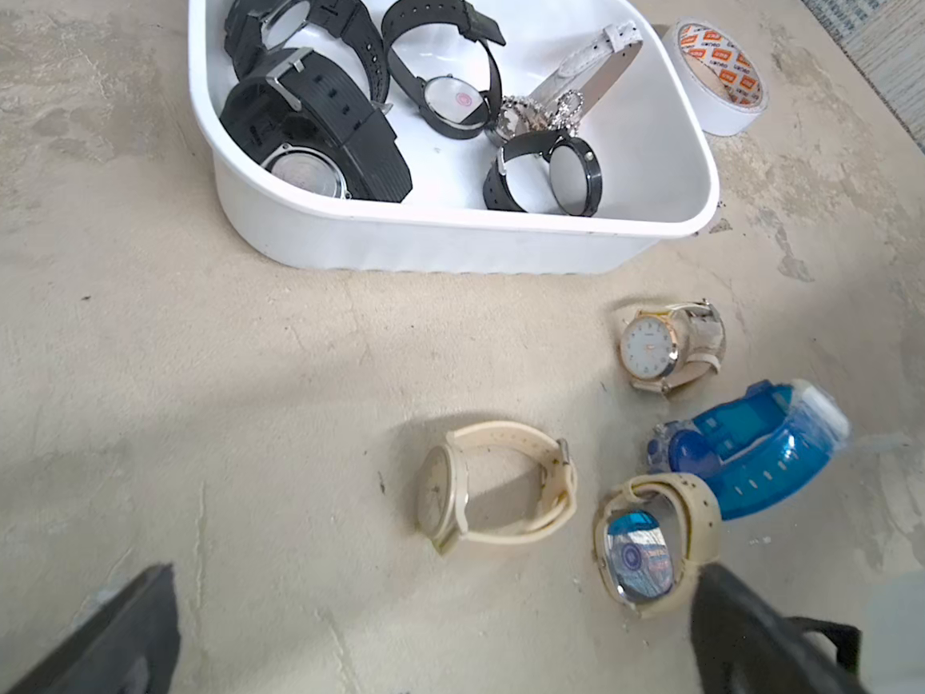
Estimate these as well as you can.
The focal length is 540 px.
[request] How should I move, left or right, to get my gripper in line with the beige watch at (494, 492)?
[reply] Right
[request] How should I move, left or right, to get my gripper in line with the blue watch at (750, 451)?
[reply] Right
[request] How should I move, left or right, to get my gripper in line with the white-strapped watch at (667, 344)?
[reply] Right
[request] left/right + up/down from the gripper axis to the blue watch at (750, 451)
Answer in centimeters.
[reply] Right 12.2 centimeters, down 6.1 centimeters
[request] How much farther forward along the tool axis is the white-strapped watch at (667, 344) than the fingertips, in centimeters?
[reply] 15.4 centimeters
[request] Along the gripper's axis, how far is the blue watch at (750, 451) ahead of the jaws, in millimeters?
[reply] 96 millimeters
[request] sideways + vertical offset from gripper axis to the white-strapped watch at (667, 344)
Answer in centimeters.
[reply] Right 10.9 centimeters, down 5.2 centimeters
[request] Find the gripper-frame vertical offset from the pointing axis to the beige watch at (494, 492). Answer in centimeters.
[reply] Down 8.4 centimeters
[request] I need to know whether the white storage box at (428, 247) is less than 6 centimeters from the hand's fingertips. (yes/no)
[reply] No
